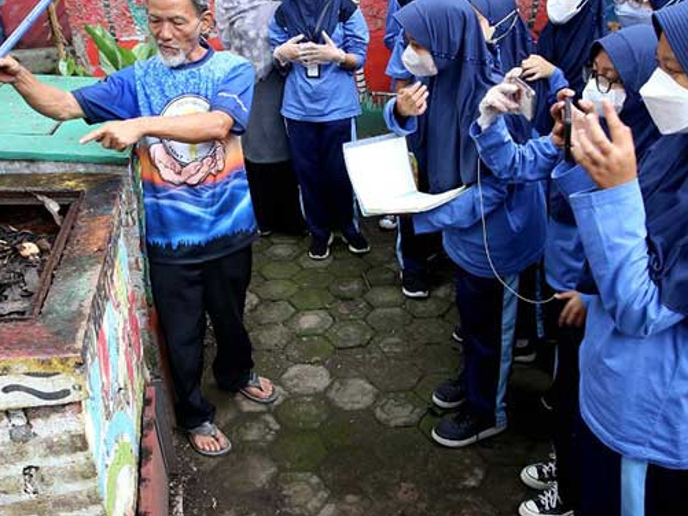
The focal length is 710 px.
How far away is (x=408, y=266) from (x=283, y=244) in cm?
115

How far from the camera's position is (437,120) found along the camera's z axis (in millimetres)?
3059

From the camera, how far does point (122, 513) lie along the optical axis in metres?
2.16

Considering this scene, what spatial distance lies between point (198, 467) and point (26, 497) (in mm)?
1533

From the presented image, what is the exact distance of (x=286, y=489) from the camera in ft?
10.2

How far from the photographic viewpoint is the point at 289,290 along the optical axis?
462 cm

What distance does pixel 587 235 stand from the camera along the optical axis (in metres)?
1.87

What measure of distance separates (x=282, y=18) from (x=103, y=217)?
2773 millimetres

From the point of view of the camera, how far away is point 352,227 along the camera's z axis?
5.02m

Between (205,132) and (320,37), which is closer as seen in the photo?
(205,132)

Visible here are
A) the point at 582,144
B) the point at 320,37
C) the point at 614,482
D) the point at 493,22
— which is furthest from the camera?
the point at 320,37

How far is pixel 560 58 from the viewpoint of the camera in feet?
13.6

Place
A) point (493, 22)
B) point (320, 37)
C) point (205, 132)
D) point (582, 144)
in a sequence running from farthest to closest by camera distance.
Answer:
point (320, 37)
point (493, 22)
point (205, 132)
point (582, 144)

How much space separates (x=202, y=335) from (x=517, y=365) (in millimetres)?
1724

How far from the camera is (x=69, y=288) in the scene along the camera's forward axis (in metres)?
1.85

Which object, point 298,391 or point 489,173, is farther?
point 298,391

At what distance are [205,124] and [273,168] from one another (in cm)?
257

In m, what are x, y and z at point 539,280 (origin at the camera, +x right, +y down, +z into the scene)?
(0.86, 0.09, 3.34)

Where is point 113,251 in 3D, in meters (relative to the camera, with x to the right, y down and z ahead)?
(-0.73, -0.02, 2.17)

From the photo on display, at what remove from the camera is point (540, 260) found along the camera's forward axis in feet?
10.5

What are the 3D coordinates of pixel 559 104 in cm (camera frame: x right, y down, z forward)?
(71, -52, 243)

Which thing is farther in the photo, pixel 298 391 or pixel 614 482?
pixel 298 391

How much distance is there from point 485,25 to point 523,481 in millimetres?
1951
